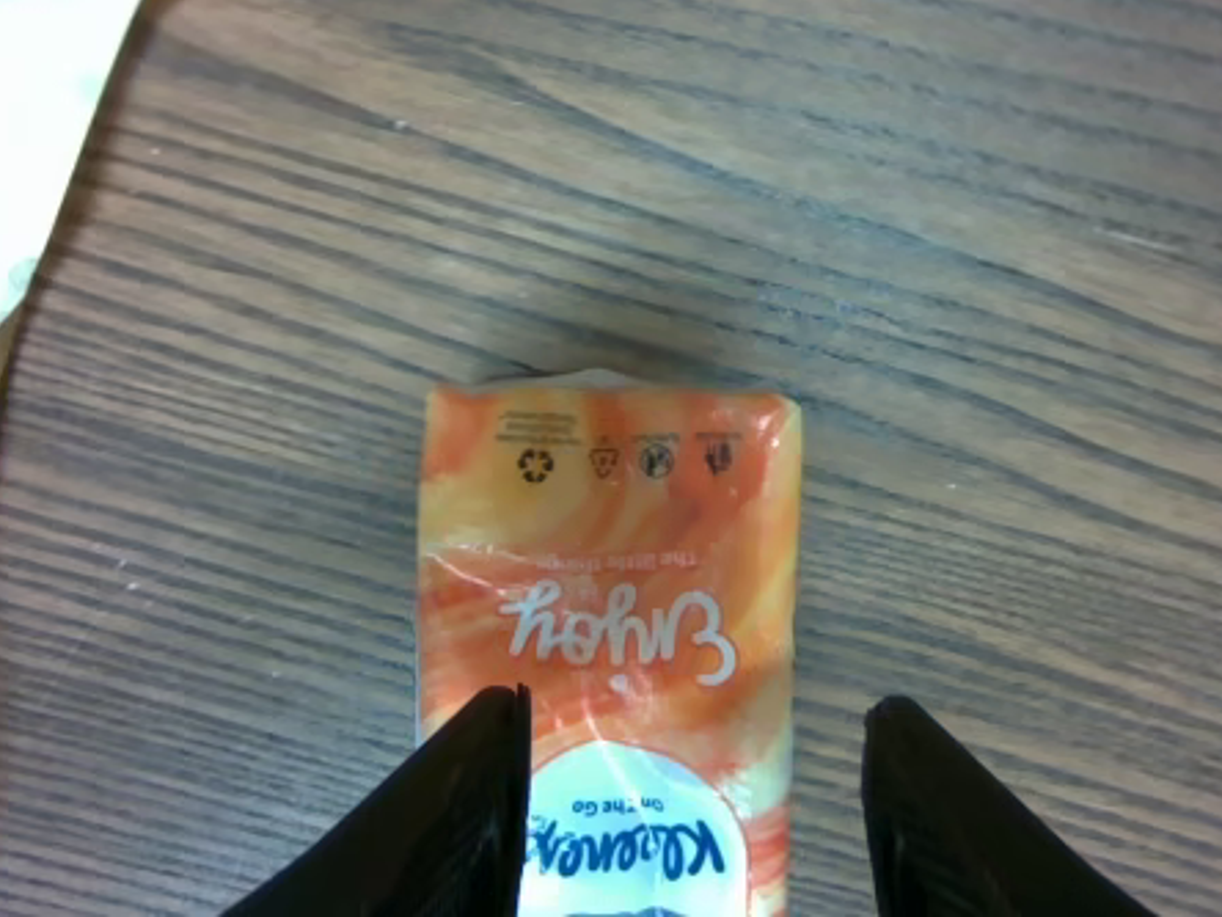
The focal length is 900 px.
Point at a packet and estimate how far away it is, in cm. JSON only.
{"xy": [606, 488], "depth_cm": 11.5}
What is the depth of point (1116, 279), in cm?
14.9
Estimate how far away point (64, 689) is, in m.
0.143
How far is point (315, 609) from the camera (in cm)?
14.5
